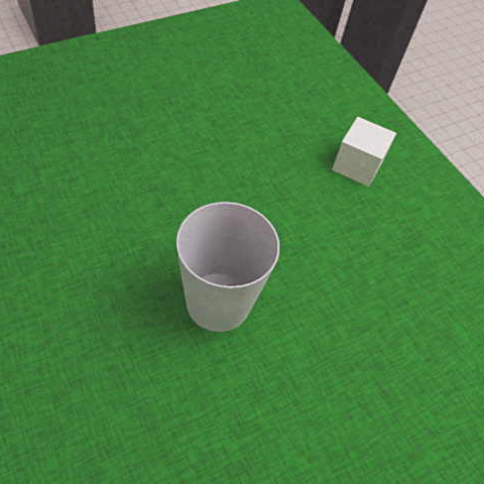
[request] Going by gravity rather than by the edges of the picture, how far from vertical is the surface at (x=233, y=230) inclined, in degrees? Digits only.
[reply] 6
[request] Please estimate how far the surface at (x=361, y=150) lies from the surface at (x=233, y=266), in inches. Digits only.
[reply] 8.5
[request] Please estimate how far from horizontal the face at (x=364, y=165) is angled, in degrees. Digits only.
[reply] 90
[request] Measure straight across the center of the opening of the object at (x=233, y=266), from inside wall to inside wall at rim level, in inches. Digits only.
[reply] 3.5
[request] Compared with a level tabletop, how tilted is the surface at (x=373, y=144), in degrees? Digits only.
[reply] 0
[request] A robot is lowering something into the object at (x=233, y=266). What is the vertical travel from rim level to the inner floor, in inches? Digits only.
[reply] 4.2
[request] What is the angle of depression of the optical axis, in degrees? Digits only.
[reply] 55
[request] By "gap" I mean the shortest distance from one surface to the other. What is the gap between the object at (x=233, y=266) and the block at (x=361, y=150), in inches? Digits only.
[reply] 7.9
